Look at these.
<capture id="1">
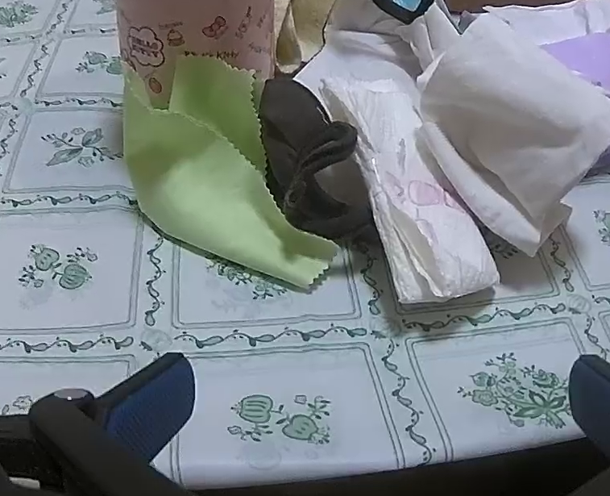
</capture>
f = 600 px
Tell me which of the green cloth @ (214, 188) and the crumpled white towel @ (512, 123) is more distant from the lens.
The green cloth
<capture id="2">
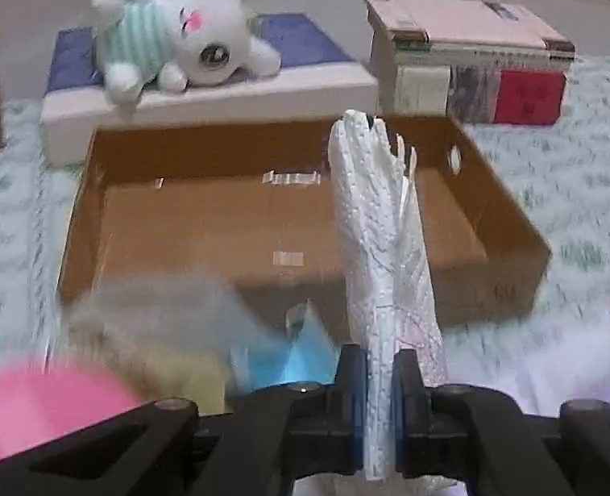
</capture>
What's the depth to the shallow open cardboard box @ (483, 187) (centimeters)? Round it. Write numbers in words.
Fifty centimetres
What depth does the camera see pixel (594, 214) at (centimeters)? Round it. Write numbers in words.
Fifty-five centimetres
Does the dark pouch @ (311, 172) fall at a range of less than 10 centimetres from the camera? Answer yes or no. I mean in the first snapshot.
No
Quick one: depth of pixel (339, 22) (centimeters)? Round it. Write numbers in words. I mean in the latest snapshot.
Ninety-four centimetres
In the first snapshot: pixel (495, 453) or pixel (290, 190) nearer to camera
Pixel (495, 453)
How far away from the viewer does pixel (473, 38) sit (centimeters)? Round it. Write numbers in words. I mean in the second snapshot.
Sixty-five centimetres
